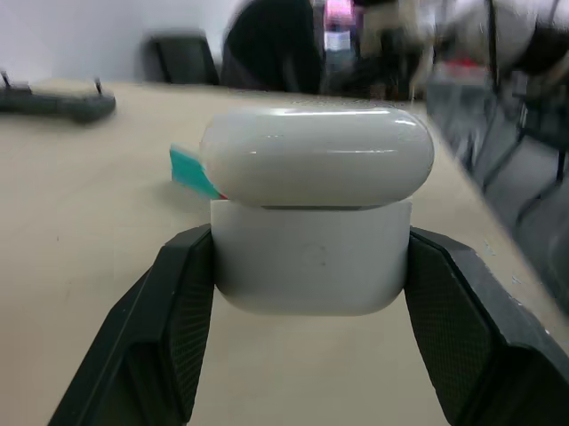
distance camera to the lid at pixel (317, 158): 72 mm
point (321, 252) depth from viewpoint: 81 mm
point (490, 243) distance from lens: 311 mm
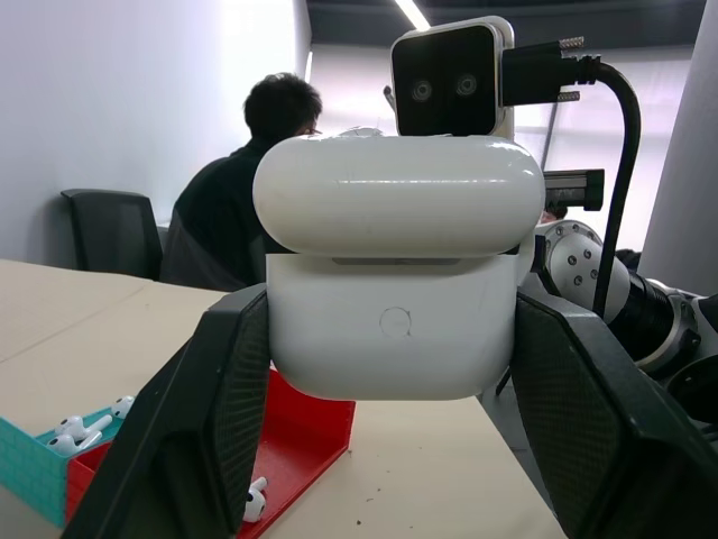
distance camera to point (661, 390): 62 mm
the case at pixel (394, 299) depth from viewpoint: 86 mm
point (682, 337) distance from lens: 252 mm
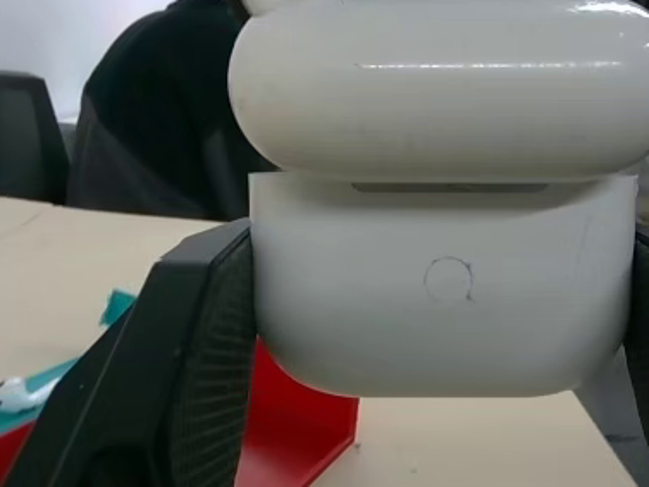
distance camera to point (400, 140): 76 mm
the white case at pixel (446, 205) depth from viewpoint: 84 mm
point (505, 152) distance from lens: 75 mm
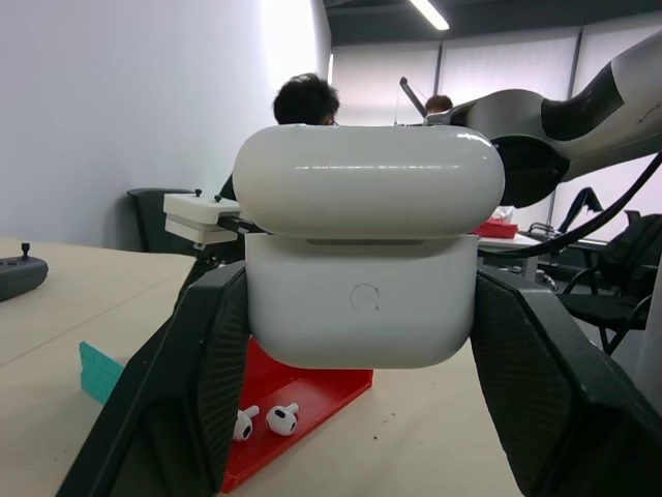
distance camera to the white case at pixel (362, 301): 83 mm
point (34, 295) depth from viewpoint: 512 mm
point (398, 404) distance from lens: 321 mm
